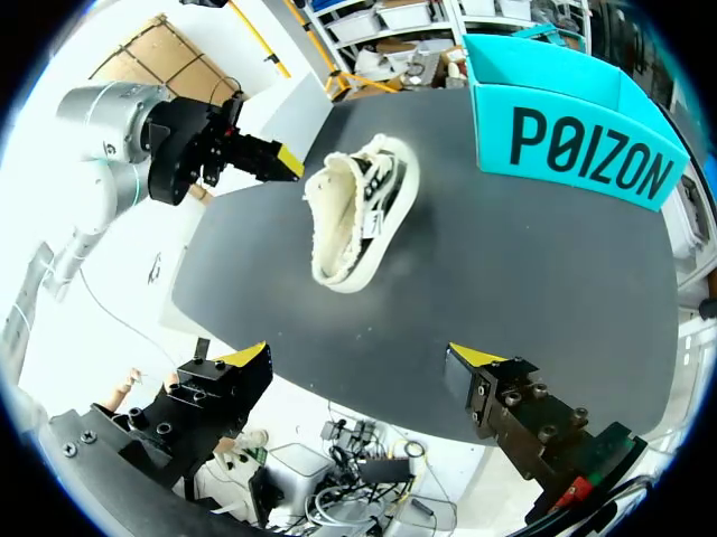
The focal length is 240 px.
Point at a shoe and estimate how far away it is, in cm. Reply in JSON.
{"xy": [362, 196], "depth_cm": 26.5}
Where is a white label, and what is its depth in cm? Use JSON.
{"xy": [374, 217], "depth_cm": 29.3}
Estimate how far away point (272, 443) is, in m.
0.985
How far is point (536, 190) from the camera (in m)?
0.269
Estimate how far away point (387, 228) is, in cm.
30.7
